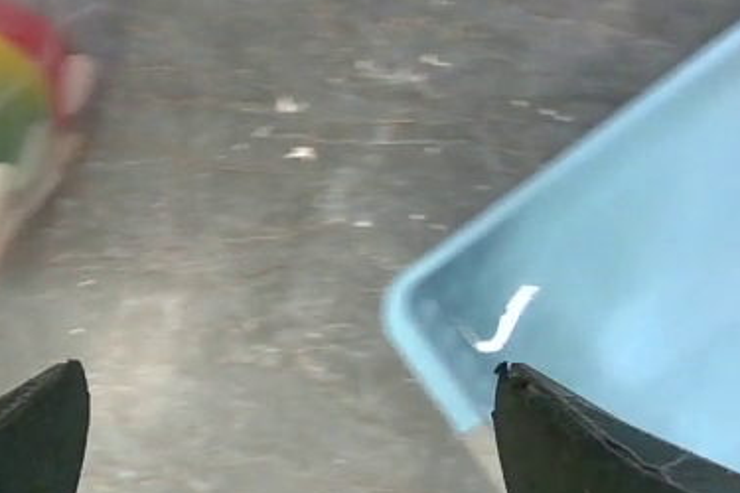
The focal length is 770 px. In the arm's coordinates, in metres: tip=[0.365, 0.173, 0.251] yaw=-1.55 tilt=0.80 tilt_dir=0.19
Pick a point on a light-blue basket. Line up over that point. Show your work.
Light-blue basket: pixel (729, 243)
Going straight down, the gripper lands at: (374, 270)
Gap right in the image ≈ 0.162 m
Gap up in the image ≈ 0.016 m
Image right, in the arm's axes = (cos(yaw), sin(yaw)) = (cos(-1.55), sin(-1.55)) = (0.021, -1.000)
Image up, in the arm's axes = (-sin(yaw), cos(yaw)) = (1.000, 0.021)
Move = gap right * image right + gap up * image up = 0.162 * (0.021, -1.000) + 0.016 * (1.000, 0.021) = (0.019, -0.162) m
New position = tip + move = (0.365, 0.173) + (0.019, -0.162) = (0.384, 0.011) m
Length of the move = sqrt(0.019^2 + (-0.162)^2) = 0.163 m
Lined up already (within 0.02 m)? 0.163 >= 0.02, so no
